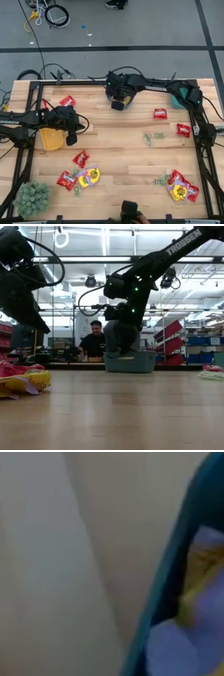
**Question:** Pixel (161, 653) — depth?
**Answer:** 12.4 cm

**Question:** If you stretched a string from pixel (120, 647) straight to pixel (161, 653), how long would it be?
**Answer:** 3.3 cm

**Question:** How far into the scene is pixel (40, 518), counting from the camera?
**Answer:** 16.0 cm

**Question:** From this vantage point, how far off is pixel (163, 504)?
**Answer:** 16.1 cm

